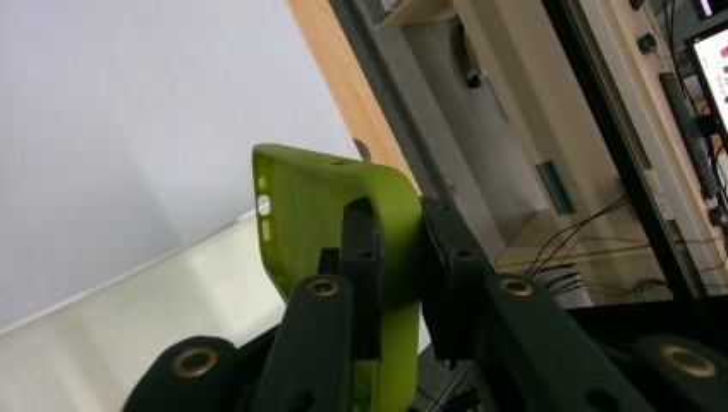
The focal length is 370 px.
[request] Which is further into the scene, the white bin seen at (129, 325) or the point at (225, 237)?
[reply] the point at (225, 237)
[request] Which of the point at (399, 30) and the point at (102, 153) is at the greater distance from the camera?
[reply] the point at (399, 30)
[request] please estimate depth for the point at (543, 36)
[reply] 122.3 centimeters
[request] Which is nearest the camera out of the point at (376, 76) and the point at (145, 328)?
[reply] the point at (145, 328)
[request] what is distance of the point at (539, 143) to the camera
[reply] 136.1 centimeters
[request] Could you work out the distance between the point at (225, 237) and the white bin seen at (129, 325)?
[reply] 10.0 centimeters
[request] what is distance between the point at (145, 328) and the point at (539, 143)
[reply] 138.8 centimeters
